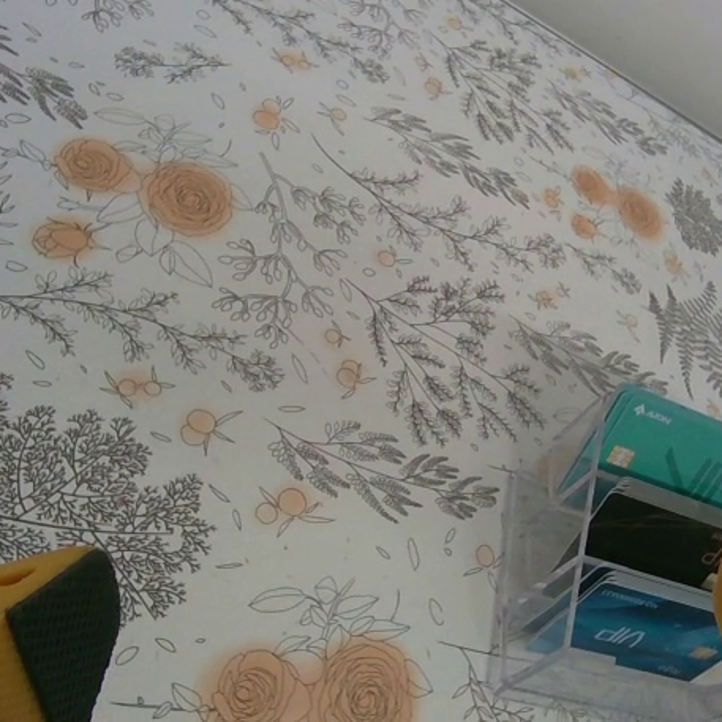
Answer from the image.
1. How far is the floral cloth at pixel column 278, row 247 from me, looking through this camera, in cm? Round it. Format: JSON
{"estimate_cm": 29}
2. How far is the card holder at pixel column 599, row 650 from me, looking through this camera, in cm? Round it. Format: JSON
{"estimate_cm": 26}
3. How far is the teal credit card at pixel column 658, row 441 from me, looking through this camera, in cm? Round it. Format: JSON
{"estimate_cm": 26}
4. Operator question: how far should I jog the arm left/right and up/down to center on the card holder at pixel column 599, row 650, in cm? Round it. Format: JSON Use signs: + is right and down.
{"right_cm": 8, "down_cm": 16}
5. Relative to my gripper, is the floral cloth on the left or the right? Format: JSON
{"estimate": "left"}
6. how much left or right till im lined up with the teal credit card at pixel column 658, row 441
In cm, please. Round it. Format: JSON Use signs: + is right.
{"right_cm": 10}
